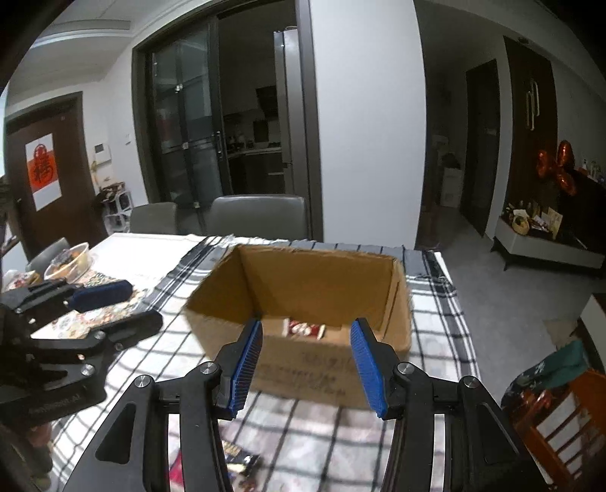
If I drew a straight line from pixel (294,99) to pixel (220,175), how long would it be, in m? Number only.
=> 0.75
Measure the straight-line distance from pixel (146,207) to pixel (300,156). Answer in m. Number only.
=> 0.96
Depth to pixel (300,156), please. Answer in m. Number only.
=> 1.38
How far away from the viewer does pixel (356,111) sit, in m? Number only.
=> 1.03
